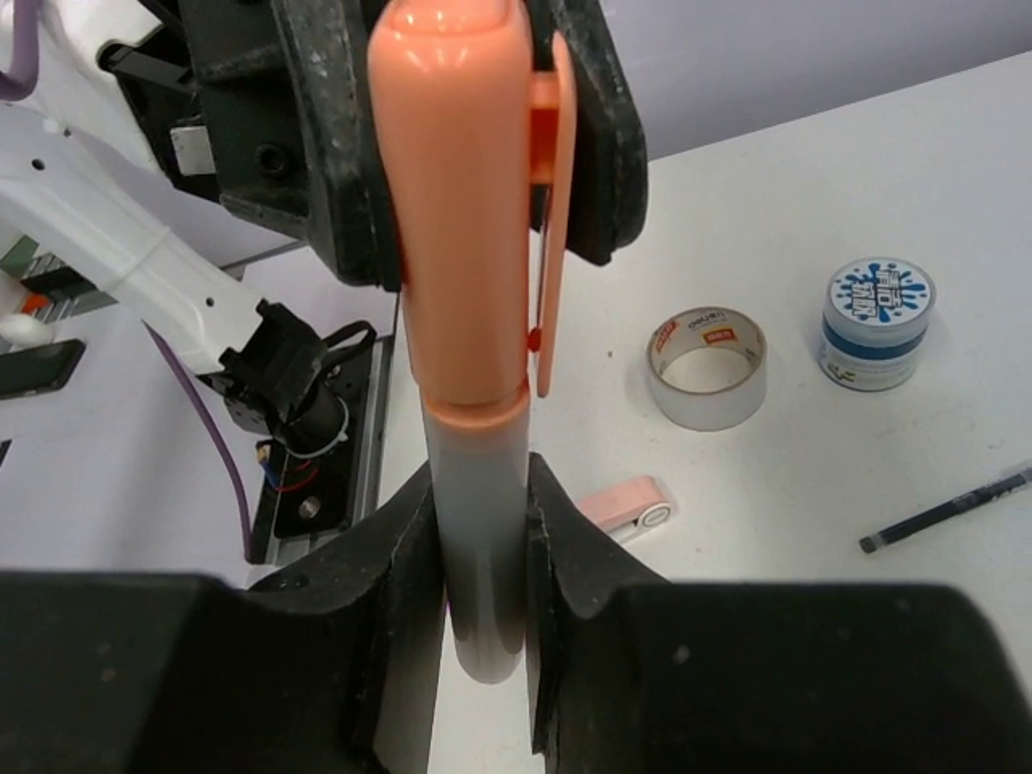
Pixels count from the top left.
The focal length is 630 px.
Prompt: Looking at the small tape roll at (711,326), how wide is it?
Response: About 8.7cm, judging by the image.

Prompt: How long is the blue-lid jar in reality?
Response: Around 9.1cm, longest side.

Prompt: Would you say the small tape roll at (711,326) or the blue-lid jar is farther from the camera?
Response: Looks like the small tape roll.

